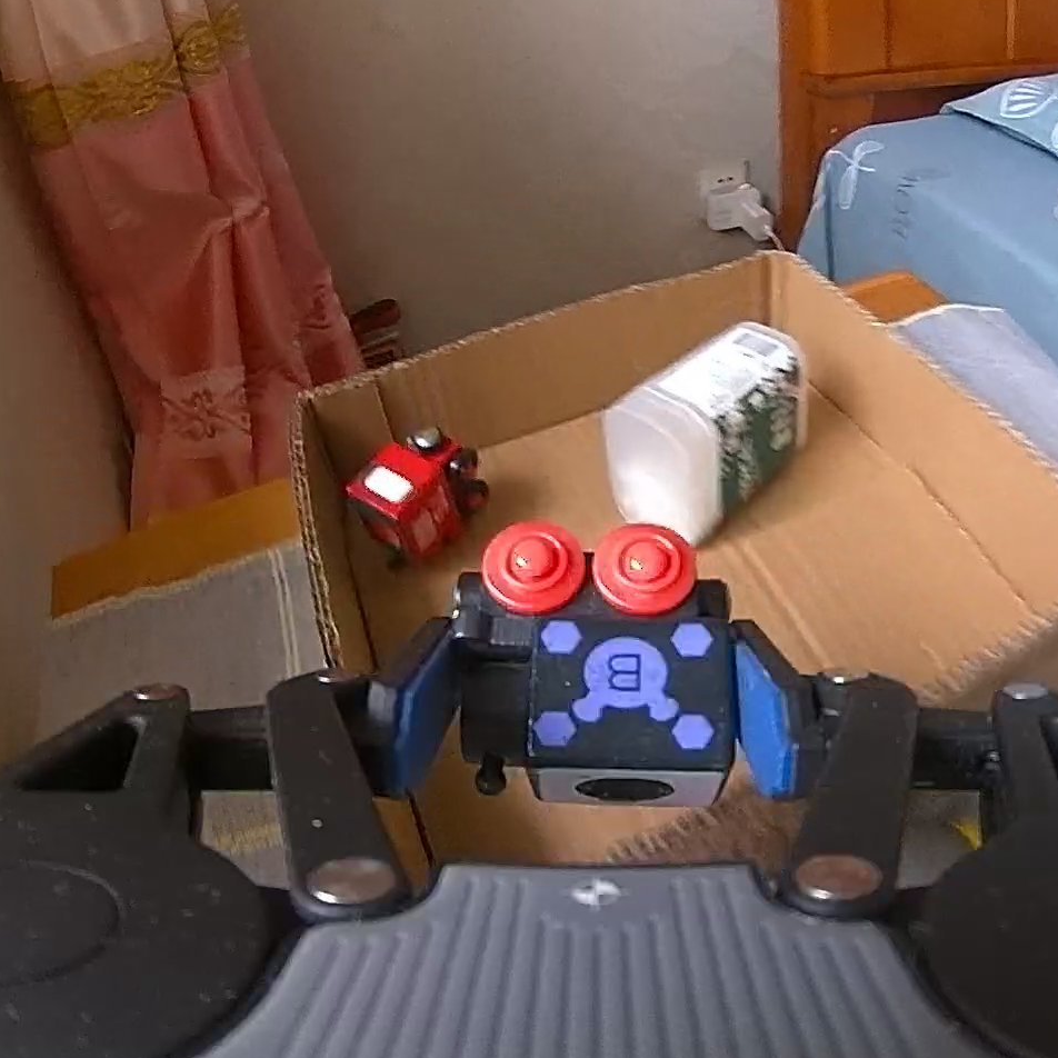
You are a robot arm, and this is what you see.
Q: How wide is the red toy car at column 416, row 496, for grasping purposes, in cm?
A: It measures about 4.9 centimeters.
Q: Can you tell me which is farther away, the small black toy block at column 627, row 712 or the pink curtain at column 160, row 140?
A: Farther: the pink curtain
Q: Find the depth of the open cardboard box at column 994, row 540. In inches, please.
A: Approximately 11.9 inches.
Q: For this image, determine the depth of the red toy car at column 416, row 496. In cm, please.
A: Around 30.9 centimeters.
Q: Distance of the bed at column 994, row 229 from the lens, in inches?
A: 31.3 inches, roughly.
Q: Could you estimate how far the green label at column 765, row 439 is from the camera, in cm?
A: Close to 33.6 centimeters.
